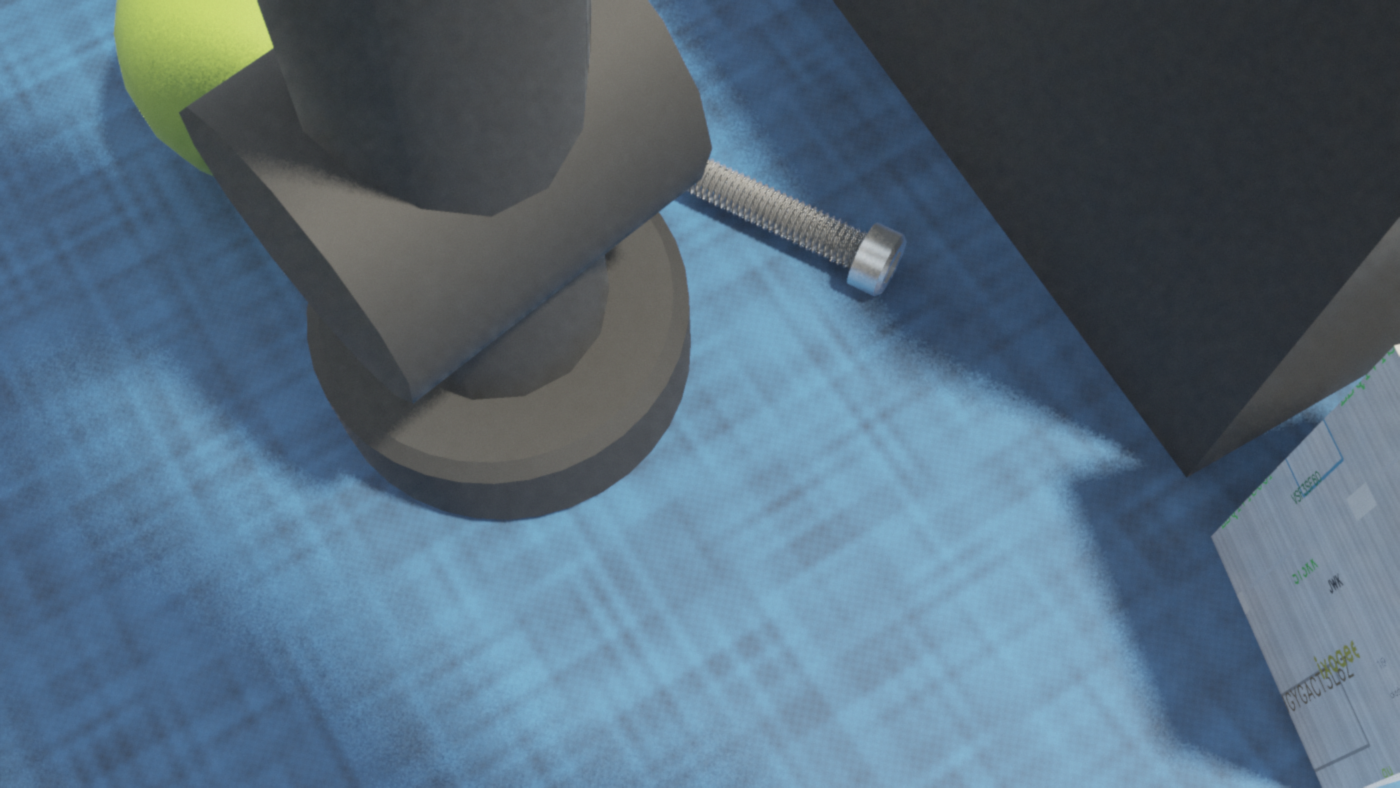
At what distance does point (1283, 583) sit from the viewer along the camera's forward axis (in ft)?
1.169

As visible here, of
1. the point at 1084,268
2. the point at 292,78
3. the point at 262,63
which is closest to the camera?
the point at 292,78

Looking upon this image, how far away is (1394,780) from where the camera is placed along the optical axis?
35.8cm

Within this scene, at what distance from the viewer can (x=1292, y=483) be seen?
0.339 meters

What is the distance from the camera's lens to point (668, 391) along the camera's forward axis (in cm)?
38.2

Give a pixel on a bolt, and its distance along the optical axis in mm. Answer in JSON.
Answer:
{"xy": [806, 226], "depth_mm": 413}

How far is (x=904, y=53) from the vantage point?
0.432 meters

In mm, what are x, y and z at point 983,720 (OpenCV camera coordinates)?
(70, 81, 373)

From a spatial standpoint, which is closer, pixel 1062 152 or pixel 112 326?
pixel 1062 152

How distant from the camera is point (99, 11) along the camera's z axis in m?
0.462

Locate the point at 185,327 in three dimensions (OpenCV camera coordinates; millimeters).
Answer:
(-143, -18, 418)

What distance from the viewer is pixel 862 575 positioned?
15.27 inches

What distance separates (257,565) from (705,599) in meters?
0.117

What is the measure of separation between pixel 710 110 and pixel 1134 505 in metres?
0.166

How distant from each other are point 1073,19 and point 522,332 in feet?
0.472

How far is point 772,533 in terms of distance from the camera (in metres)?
0.393

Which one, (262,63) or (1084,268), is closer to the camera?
(262,63)

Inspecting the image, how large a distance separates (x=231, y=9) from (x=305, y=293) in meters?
0.086
